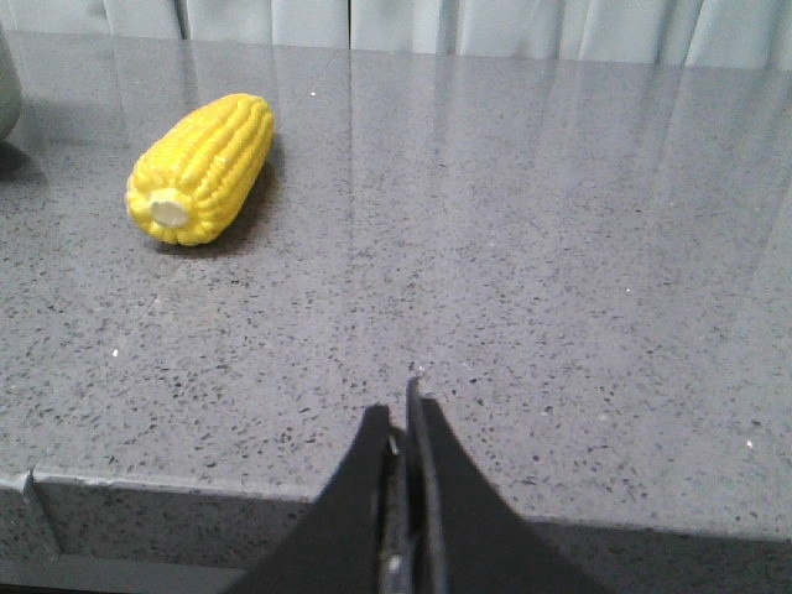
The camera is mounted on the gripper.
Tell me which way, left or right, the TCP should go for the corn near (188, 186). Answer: Left.
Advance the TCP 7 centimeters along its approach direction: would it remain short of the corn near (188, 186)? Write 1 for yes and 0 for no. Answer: 1
